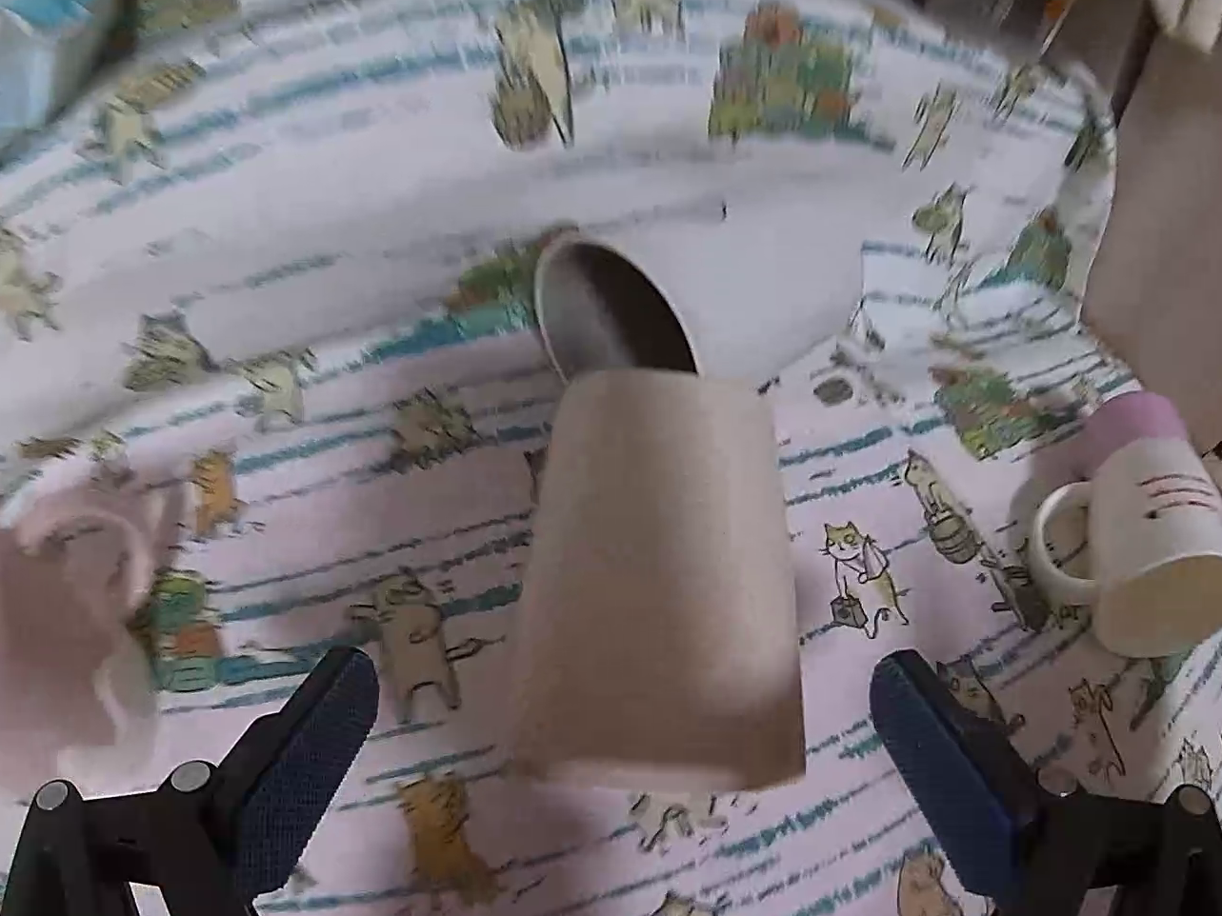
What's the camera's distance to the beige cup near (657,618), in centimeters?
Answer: about 11.7 centimeters
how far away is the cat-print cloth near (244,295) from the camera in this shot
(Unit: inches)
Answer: about 6.5 inches
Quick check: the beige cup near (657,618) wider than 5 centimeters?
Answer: yes
